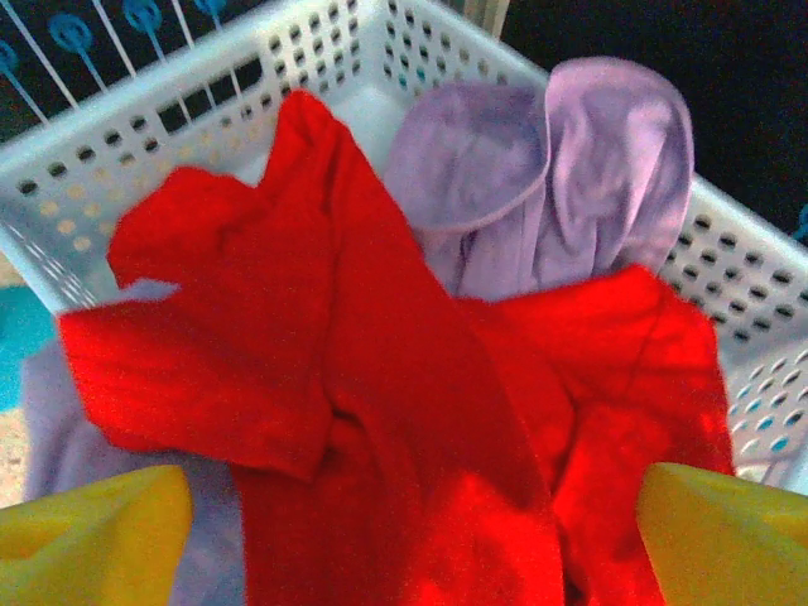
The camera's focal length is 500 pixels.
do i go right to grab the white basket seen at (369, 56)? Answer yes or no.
no
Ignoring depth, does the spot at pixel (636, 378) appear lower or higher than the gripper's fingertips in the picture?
higher
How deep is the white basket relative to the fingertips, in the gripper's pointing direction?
303 millimetres
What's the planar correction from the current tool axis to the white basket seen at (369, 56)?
27 millimetres to the left; 78 millimetres up
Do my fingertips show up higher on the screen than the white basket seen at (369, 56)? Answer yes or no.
no
